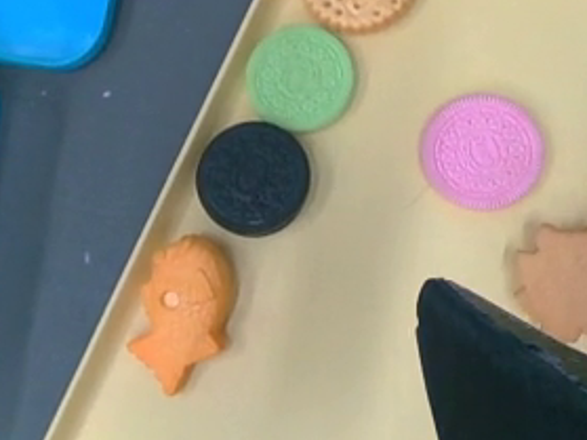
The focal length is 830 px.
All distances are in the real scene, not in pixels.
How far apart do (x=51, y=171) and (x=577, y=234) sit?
0.705 ft

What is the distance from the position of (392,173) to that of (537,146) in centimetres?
5.5

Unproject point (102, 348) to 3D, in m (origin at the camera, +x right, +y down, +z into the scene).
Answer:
(-0.079, 0.053, 0.337)

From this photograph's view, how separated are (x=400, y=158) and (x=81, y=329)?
15.2 cm

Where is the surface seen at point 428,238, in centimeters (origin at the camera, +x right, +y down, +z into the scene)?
(5.1, 0.7, 33.0)

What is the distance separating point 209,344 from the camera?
32.4 cm

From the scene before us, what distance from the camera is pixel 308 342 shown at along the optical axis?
0.332 meters

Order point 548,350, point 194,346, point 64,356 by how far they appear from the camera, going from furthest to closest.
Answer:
point 64,356 → point 194,346 → point 548,350

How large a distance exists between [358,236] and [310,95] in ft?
0.195

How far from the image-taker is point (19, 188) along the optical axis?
14.04 inches

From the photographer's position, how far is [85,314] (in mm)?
348

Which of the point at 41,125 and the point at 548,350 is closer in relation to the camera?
the point at 548,350

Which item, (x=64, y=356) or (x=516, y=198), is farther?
(x=64, y=356)

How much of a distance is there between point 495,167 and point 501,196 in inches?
0.45

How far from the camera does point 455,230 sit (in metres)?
0.329

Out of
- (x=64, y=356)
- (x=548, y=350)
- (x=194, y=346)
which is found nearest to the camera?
(x=548, y=350)

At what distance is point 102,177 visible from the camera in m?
0.352

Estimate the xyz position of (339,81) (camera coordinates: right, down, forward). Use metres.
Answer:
(0.018, -0.056, 0.333)

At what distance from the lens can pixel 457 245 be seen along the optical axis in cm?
32.8

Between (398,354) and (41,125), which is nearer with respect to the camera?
(398,354)

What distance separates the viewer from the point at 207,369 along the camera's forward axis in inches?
13.24

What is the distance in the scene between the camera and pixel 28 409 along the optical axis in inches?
13.71

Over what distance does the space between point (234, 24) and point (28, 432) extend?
0.645 ft
